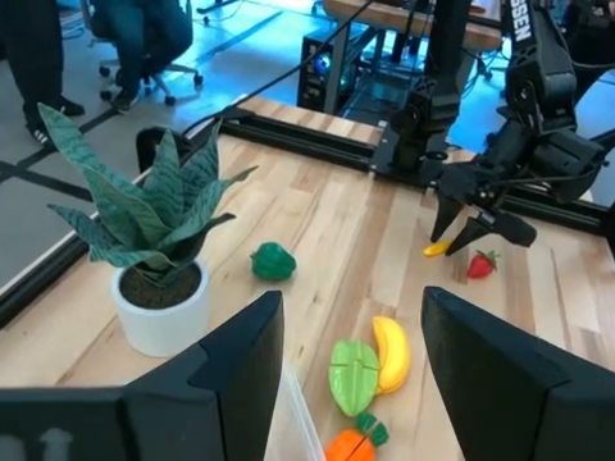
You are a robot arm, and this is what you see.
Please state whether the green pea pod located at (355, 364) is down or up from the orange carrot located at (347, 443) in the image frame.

Up

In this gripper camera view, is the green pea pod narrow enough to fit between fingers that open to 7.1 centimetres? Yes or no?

Yes

